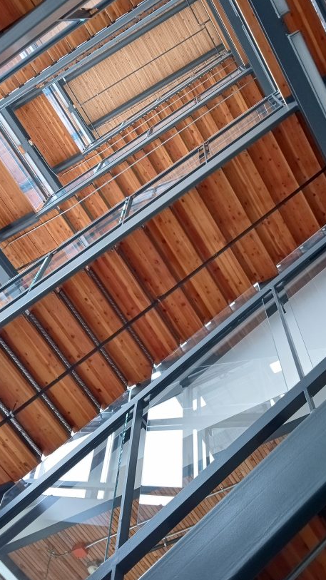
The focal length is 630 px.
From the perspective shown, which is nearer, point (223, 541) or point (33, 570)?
point (223, 541)

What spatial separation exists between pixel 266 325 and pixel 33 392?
12.9ft

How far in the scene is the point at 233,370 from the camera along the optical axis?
482 centimetres

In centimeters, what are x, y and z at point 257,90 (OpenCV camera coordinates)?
(171, -361, 1136)

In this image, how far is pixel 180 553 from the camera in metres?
3.06

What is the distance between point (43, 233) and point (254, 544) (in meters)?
10.7

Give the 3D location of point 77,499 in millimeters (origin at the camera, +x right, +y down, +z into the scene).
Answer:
(-622, 1524, 4620)

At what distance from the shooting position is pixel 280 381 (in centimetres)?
402

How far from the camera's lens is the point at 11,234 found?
1238 centimetres

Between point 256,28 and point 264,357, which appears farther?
point 256,28

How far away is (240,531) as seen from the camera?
3015 mm

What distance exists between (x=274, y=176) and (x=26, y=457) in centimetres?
502

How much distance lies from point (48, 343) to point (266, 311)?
11.3 ft

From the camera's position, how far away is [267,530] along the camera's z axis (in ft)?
9.69

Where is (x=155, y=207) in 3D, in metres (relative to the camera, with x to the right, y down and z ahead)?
(-0.10, -1.06, 8.06)

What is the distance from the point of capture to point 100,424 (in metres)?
5.91

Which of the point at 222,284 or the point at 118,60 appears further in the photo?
the point at 118,60

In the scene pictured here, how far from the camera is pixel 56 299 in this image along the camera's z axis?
785 centimetres

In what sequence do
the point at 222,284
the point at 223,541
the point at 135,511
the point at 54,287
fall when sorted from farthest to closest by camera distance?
1. the point at 222,284
2. the point at 54,287
3. the point at 135,511
4. the point at 223,541

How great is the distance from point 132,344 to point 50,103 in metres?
6.85

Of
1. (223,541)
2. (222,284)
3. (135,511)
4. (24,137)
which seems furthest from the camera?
(24,137)

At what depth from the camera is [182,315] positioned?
8.89 metres

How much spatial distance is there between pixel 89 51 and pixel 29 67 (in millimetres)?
1287
